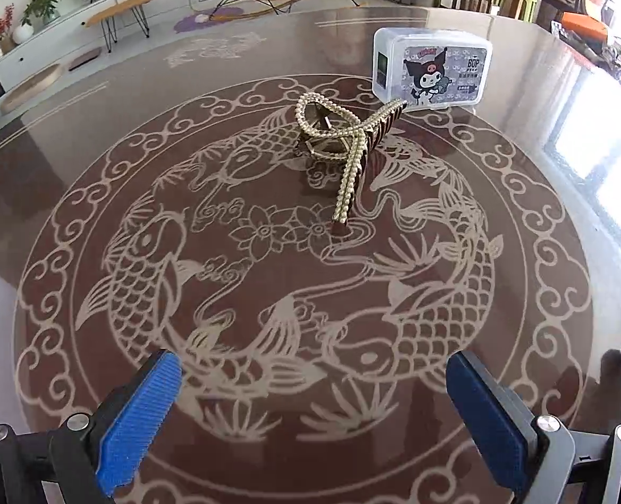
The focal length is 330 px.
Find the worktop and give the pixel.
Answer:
(69, 190)

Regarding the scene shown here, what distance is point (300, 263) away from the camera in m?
0.16

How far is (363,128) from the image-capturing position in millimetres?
168

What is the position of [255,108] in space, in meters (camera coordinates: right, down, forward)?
(-0.041, -0.109, 0.229)

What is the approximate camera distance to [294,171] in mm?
190

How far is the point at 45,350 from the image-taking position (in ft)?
0.43

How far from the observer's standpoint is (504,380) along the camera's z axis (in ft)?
0.40

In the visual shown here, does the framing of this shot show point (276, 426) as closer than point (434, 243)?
Yes

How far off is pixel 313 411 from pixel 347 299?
0.05m

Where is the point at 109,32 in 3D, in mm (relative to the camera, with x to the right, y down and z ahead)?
(-1490, -1651, 1684)

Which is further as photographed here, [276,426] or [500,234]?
[500,234]

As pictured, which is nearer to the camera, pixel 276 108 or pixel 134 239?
pixel 134 239

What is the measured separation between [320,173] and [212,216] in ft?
0.22

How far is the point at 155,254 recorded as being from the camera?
0.16 metres

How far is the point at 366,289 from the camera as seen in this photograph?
0.15 metres

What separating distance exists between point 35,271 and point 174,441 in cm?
14.8

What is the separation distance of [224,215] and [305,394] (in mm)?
103

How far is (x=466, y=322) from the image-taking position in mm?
137
